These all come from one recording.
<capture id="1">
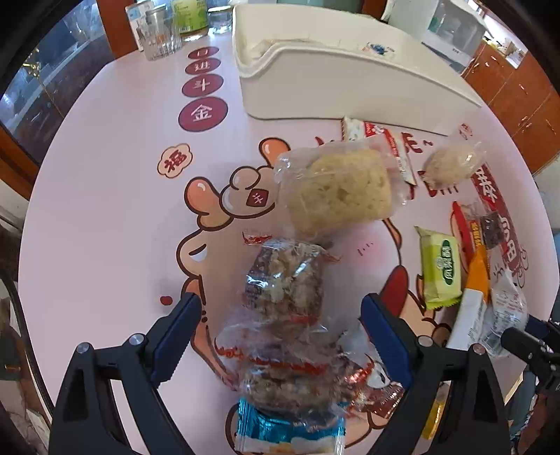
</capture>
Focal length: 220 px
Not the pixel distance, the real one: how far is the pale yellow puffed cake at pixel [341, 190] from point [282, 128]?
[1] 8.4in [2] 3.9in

[2]

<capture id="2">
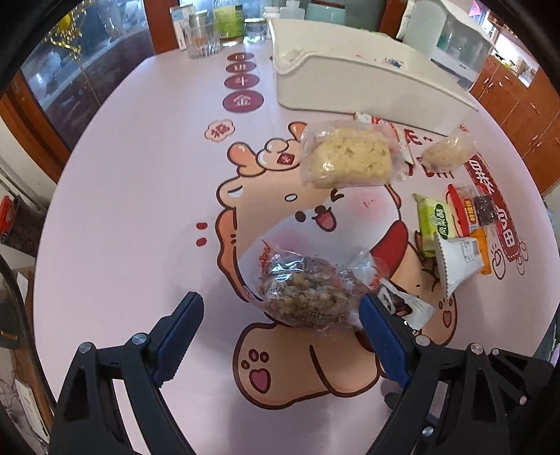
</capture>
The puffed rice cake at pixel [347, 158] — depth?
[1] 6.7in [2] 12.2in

[1]

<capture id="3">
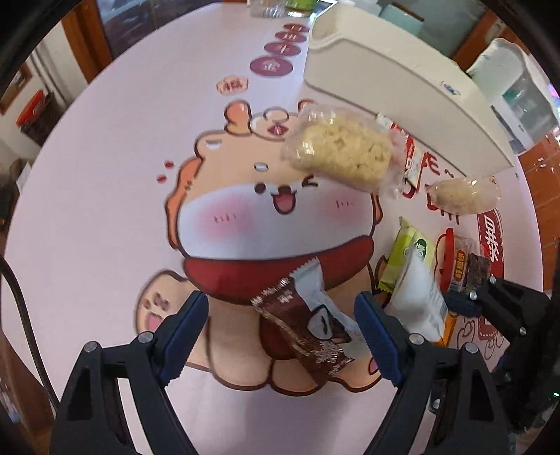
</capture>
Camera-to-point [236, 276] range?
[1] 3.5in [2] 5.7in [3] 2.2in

[2]

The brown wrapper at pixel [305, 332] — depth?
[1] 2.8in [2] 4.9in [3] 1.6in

[2]

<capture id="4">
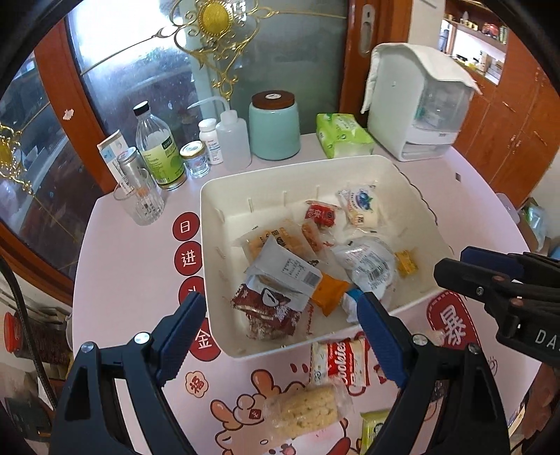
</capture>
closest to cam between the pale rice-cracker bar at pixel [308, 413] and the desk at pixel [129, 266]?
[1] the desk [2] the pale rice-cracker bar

[2]

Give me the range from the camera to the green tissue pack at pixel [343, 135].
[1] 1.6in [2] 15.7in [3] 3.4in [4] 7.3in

[2]

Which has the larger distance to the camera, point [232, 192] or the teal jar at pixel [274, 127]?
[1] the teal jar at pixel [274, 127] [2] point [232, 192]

[1]

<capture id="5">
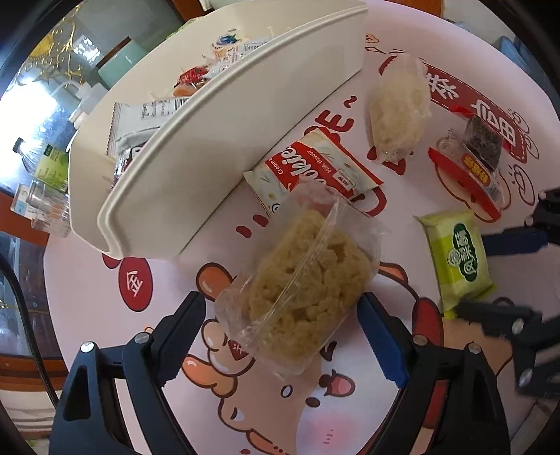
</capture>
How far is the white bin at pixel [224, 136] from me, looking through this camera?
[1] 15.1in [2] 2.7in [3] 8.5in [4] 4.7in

[4]

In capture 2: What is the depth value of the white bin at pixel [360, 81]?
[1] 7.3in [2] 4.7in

[1]

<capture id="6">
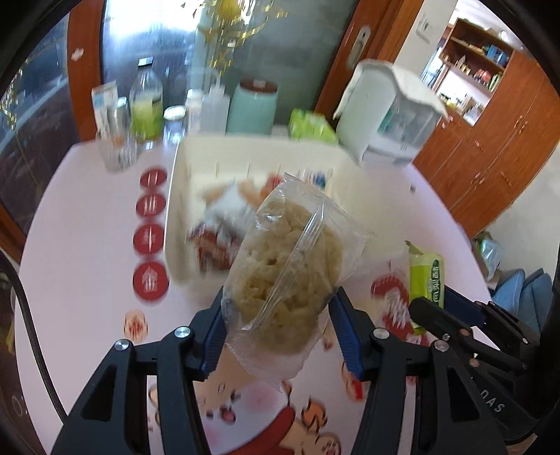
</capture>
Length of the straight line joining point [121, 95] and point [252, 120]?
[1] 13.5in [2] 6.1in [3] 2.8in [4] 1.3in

[1]

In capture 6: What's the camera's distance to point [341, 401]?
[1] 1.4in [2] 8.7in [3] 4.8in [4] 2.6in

[2]

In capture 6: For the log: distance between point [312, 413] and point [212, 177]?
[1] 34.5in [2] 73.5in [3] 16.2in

[3]

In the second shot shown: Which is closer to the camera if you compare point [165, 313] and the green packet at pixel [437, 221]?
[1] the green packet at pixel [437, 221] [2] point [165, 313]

[2]

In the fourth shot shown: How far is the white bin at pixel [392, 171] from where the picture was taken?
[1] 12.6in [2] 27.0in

[1]

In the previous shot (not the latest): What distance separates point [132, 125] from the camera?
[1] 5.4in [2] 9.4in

[1]

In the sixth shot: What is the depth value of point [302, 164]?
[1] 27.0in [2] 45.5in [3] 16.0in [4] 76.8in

[3]

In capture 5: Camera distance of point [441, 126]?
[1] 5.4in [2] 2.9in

[1]

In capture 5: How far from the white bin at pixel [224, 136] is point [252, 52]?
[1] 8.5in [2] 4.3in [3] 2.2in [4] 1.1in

[3]

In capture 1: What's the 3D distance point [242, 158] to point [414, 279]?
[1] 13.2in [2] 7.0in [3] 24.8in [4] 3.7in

[2]

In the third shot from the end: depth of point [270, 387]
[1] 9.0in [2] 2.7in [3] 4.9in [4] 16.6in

[1]

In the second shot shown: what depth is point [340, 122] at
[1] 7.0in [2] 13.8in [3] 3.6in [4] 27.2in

[1]

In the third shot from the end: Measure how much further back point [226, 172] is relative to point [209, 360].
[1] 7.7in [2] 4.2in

[1]

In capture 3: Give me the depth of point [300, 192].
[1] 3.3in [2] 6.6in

[2]

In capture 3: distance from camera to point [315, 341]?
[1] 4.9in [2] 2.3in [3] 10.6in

[1]

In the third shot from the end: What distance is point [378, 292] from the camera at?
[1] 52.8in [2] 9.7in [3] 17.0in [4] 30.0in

[2]

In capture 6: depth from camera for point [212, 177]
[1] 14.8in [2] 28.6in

[1]

